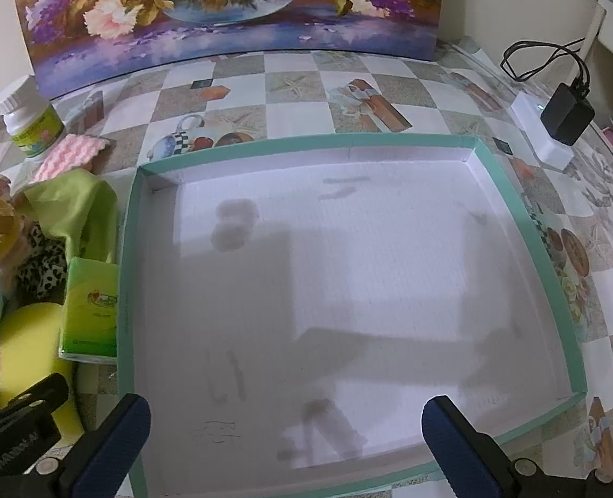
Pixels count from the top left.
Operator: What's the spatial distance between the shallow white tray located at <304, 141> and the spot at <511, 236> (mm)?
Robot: 185
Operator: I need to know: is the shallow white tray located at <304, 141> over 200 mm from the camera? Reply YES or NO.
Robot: YES
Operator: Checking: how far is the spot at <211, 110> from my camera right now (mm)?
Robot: 305
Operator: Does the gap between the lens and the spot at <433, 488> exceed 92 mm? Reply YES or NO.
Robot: YES
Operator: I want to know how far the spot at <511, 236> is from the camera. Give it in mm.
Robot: 236
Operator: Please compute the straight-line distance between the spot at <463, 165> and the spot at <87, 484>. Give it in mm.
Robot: 333
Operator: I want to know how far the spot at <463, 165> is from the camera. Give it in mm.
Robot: 277
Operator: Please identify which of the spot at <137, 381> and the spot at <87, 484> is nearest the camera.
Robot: spot at <87, 484>
